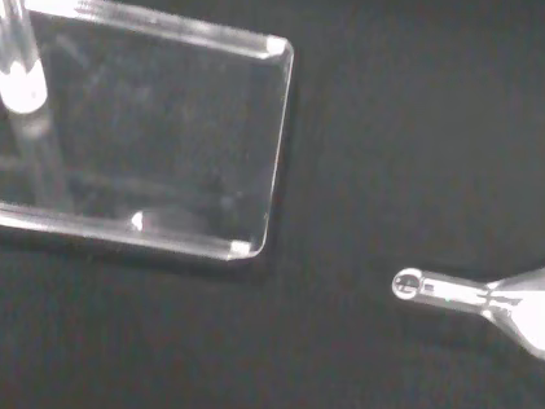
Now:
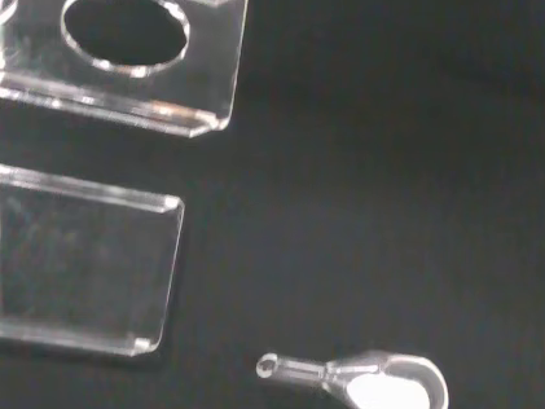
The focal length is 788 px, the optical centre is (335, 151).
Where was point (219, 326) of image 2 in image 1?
[342, 223]
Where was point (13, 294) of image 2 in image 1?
[68, 172]
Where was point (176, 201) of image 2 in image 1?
[282, 44]
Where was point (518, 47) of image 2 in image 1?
out of view
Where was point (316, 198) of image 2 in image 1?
[473, 45]
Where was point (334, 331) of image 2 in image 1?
[497, 234]
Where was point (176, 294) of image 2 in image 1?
[285, 177]
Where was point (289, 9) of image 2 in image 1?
out of view
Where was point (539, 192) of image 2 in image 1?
out of view
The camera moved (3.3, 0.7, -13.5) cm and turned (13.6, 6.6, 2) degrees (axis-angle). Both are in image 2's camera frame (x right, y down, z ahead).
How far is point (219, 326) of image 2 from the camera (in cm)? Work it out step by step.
Same point in image 1: (342, 223)
Lens distortion: small
Corrected for the turn = (342, 223) rotated by (-13.6, -6.6, -2) degrees = (255, 422)
Shift in y = 422 - 326 = 96 px
Pixels from centre = 422 - 151 = 271 px
Depth = (focal length · move down - pixels from centre · move ahead) / shift = (788 · 0.7 - 271 · (-13.5)) / 96 = (551.6 - (-3658.5)) / 96 = 4210.1 / 96 = 43.9 cm
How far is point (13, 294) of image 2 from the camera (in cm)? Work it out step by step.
Same point in image 1: (68, 172)
Lens distortion: small
Corrected for the turn = (68, 172) rotated by (-13.6, -6.6, -2) degrees = (-46, 382)
Shift in y = 382 - 294 = 88 px
Pixels from centre = 382 - 151 = 231 px
Depth = (focal length · move down - pixels from centre · move ahead) / shift = (788 · 0.7 - 231 · (-13.5)) / 88 = (551.6 - (-3118.5)) / 88 = 3670.1 / 88 = 41.7 cm
